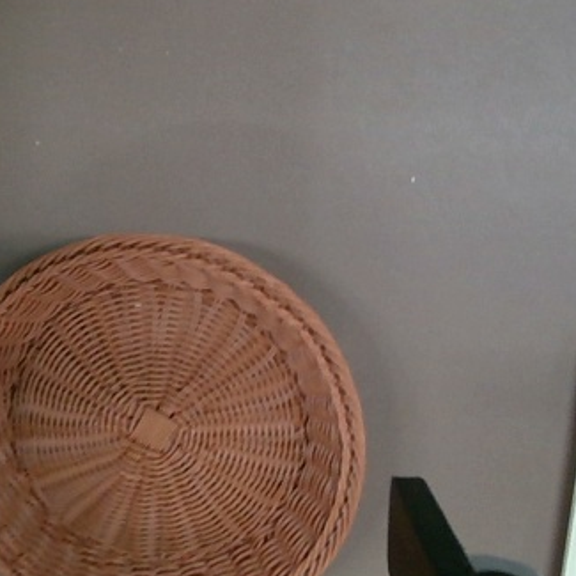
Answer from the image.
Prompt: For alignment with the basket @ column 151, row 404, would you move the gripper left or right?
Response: left

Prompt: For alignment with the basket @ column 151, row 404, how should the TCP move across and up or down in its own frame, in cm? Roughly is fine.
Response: left: 5cm; down: 10cm

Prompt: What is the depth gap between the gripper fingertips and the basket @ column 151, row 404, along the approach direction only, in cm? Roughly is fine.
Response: 32cm

